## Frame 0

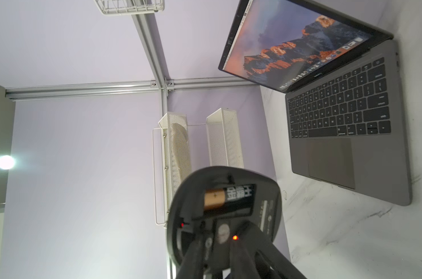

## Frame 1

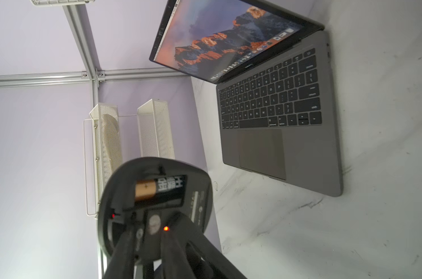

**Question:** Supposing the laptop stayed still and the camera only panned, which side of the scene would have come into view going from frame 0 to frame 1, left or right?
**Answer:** right

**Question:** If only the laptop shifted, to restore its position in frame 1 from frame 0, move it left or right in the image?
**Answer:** left

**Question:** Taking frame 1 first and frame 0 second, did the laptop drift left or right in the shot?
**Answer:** right

